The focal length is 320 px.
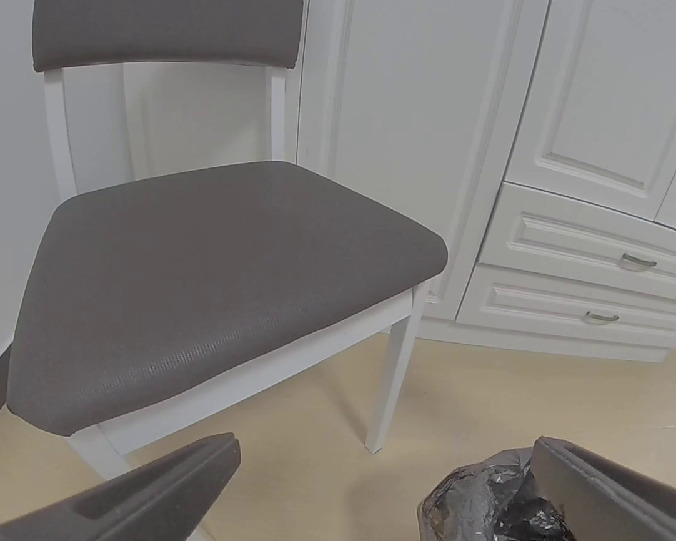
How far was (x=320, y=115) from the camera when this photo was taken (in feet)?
1.84

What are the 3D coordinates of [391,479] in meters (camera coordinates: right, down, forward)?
(0.087, 0.374, 0.508)

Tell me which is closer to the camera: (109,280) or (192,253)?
(109,280)

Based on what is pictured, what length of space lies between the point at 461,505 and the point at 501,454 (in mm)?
87

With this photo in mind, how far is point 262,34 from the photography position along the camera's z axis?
427mm

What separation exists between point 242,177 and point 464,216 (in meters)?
0.43

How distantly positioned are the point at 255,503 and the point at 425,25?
2.761 feet

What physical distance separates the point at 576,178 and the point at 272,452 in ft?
2.59

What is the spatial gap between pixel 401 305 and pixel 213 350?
0.21 meters

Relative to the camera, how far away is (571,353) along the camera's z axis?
76.8 cm

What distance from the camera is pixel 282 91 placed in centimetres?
51.0

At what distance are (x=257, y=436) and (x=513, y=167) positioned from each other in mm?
707

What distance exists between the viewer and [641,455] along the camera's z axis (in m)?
0.49

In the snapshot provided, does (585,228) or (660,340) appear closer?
(585,228)

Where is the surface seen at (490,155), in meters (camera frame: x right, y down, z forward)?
(0.279, -0.219, 0.543)

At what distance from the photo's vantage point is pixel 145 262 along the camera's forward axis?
24.8cm

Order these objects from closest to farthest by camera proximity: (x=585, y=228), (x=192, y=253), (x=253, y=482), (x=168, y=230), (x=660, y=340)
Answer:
(x=192, y=253), (x=168, y=230), (x=253, y=482), (x=585, y=228), (x=660, y=340)

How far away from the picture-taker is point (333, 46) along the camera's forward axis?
19.42 inches

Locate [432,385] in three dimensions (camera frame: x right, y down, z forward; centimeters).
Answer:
(21.3, 26.5, 69.3)

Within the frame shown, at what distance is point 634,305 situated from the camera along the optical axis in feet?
2.10

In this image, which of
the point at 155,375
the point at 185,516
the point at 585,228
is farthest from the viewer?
the point at 585,228

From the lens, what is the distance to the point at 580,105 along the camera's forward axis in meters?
0.46

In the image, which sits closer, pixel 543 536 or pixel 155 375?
pixel 155 375
